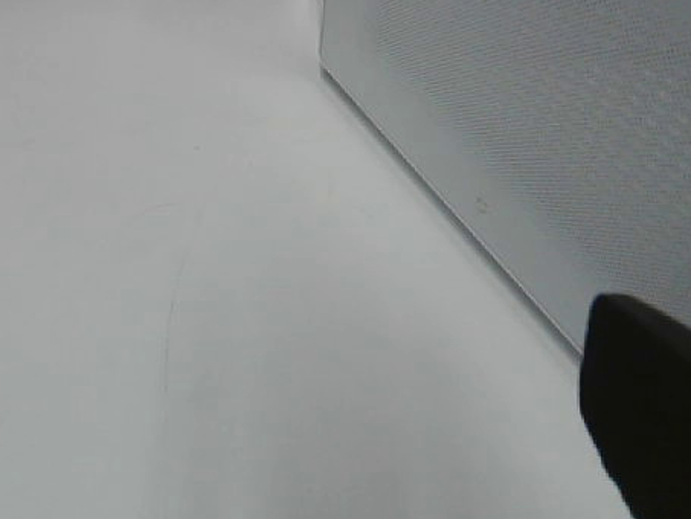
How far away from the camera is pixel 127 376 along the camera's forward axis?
38.4cm

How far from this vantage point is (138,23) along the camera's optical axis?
558 millimetres

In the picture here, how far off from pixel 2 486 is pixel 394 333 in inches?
8.08

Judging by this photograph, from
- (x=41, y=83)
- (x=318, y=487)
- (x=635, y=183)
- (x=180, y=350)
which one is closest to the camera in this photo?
(x=635, y=183)

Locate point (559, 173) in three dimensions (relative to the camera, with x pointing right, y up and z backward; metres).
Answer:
(0.103, 0.042, -0.373)

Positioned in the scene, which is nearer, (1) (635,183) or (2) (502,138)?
(1) (635,183)

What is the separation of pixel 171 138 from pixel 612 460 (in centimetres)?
41.5

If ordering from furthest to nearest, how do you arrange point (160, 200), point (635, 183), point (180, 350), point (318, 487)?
point (160, 200) > point (180, 350) > point (318, 487) > point (635, 183)

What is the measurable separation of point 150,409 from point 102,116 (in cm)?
22.0

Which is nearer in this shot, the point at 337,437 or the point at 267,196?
the point at 337,437

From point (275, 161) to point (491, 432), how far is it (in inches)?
8.33

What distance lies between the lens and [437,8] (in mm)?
400

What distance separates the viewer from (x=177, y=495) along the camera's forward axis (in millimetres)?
352

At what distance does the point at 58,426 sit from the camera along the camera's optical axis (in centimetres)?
36.5

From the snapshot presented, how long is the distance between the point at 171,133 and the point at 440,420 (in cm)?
25.2

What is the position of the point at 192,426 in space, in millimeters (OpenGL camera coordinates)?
(-75, -81, -372)

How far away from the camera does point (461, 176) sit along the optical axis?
1.463 feet

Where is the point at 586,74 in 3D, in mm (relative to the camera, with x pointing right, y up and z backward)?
(104, 81, -332)

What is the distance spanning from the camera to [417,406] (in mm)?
390

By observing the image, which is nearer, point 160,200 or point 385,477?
point 385,477

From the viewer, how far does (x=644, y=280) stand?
35.3 cm

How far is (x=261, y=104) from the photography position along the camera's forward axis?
51.5cm

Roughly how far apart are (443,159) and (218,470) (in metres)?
0.219
